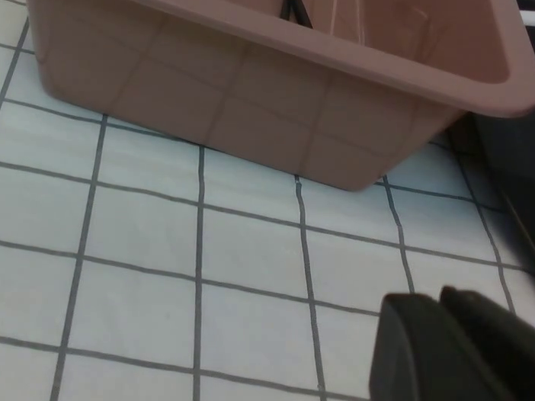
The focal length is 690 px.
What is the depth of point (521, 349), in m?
0.097
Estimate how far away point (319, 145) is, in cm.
30.4
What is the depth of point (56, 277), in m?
0.257
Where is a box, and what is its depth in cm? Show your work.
Position in the image: (255, 81)
Edge pixels: (33, 40), (529, 40)
Apparent size = 529 − 33 = 496 px
Real size ≈ 20.9 cm
Depth = focal length × real size ÷ apparent size = 690 × 20.9 ÷ 496 = 29.1 cm
